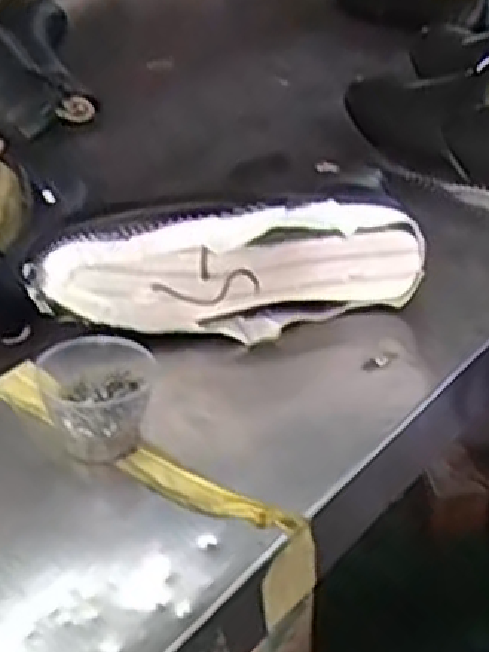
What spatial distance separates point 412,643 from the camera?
119.8 cm

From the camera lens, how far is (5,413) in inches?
22.36

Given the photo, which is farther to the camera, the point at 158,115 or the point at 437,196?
the point at 158,115

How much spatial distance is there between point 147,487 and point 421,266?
0.812 feet

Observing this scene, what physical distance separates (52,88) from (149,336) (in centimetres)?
44.1

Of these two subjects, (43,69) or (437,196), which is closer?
(437,196)

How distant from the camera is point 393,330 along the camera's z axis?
65.8cm

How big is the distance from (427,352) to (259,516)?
22.8 centimetres

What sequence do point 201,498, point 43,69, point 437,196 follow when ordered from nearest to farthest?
point 201,498
point 437,196
point 43,69

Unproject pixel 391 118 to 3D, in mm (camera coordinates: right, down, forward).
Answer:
(130, -182, 847)

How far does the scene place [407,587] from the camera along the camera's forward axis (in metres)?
1.256

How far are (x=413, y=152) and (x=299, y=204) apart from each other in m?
0.263

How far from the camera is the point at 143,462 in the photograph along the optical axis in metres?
0.532

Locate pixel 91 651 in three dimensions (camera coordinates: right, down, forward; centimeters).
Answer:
(-7.0, 14.9, 43.1)

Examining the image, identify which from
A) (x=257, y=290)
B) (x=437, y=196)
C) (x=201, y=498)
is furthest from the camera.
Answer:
(x=437, y=196)

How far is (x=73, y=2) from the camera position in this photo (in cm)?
145.7

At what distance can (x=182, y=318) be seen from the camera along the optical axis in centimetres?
61.6

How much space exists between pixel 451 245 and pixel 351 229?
25.9 cm

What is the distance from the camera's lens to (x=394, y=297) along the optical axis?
646mm

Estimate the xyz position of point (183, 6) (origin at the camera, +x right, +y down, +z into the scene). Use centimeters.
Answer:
(-9.4, -50.5, 157.1)

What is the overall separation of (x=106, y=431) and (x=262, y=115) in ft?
1.900

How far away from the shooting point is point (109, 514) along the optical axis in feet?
1.652
